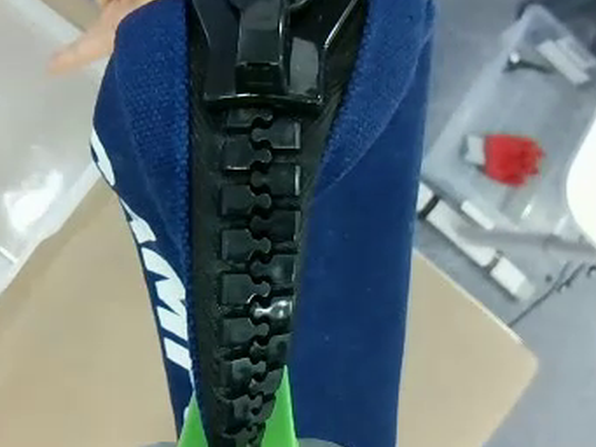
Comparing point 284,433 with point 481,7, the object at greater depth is point 481,7.
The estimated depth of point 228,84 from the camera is 100 mm.
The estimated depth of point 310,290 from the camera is 133 mm.
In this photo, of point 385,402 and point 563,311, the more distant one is point 563,311.
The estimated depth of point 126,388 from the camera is 568 mm.
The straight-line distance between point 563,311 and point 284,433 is 1790 mm.
